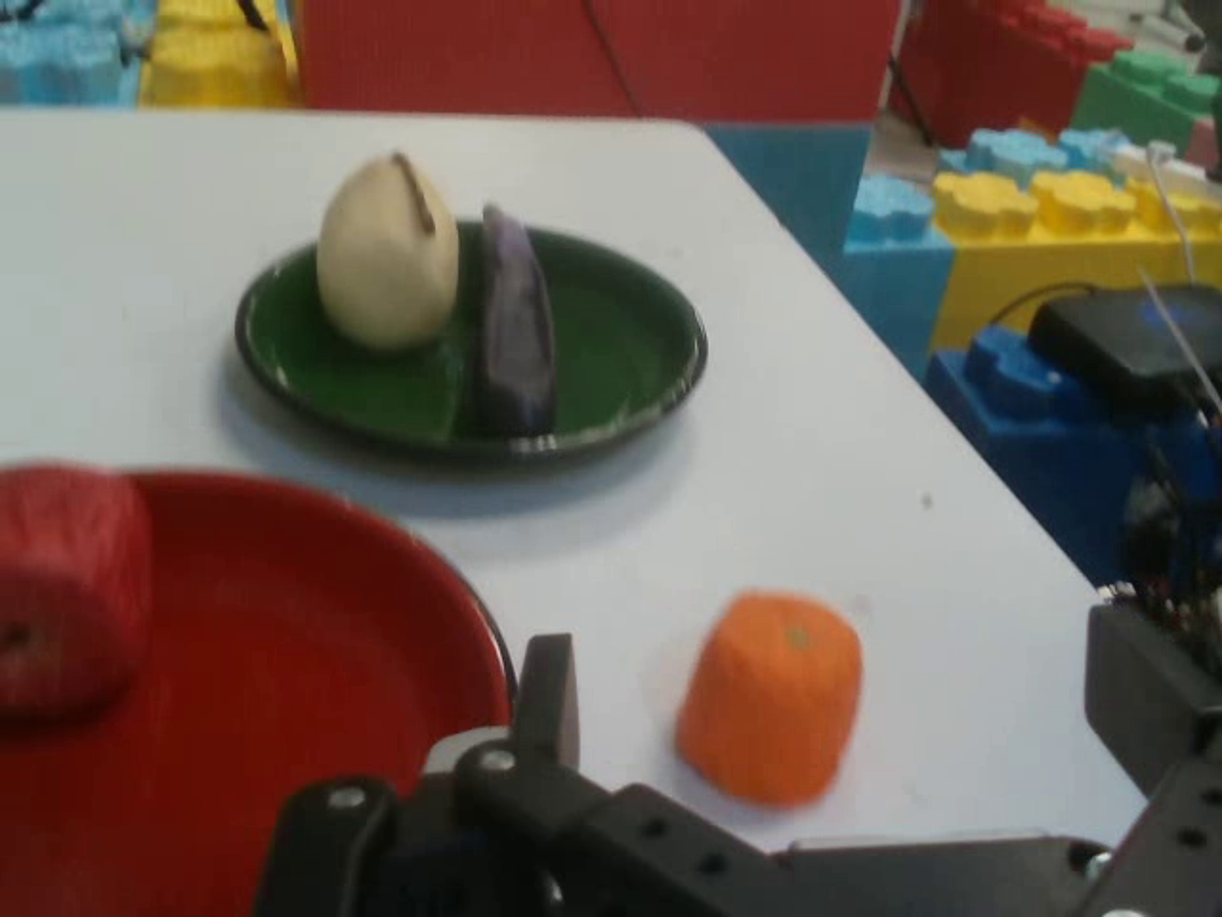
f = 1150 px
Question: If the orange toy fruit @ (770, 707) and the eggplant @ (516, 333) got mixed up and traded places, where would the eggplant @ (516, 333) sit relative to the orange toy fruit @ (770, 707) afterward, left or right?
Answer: Right.

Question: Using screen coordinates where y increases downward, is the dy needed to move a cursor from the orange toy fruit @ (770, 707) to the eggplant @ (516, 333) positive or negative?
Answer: Negative.

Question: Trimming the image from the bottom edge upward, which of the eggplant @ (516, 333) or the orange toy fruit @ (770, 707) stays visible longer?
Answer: The eggplant.

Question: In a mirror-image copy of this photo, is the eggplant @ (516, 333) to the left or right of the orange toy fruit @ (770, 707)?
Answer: Right.

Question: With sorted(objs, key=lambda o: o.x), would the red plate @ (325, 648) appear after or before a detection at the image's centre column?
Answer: Before.

